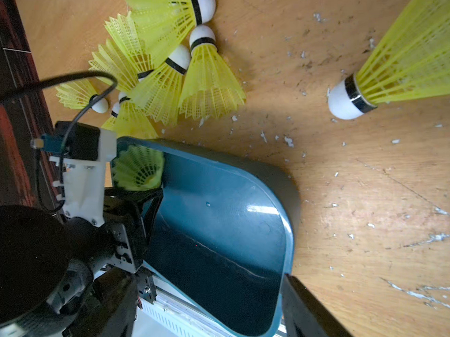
What is the current distance between the fingertips and the neon yellow-green shuttlecock seen at [137, 170], in cm? 20.5
